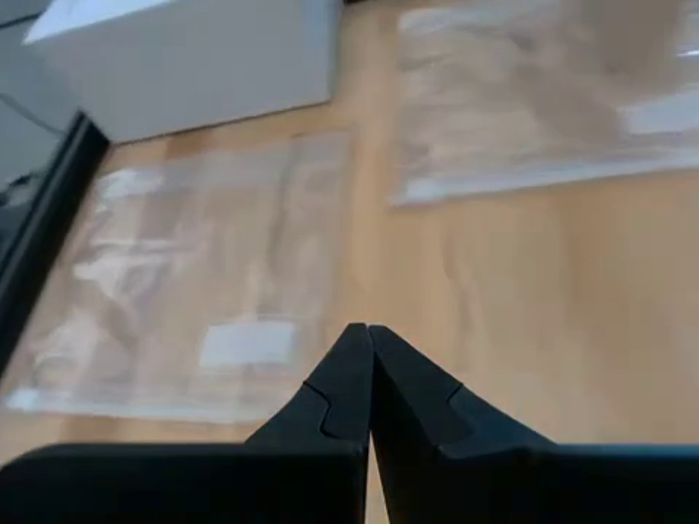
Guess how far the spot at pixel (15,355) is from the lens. 20.1 cm.
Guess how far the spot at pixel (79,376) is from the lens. 18.4 cm.
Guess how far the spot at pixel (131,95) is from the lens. 26.6 cm.
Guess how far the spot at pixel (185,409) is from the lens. 16.3 cm.
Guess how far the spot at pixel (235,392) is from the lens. 16.1 cm.
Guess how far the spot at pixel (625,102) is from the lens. 18.4 cm.
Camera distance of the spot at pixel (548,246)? 16.5 cm.
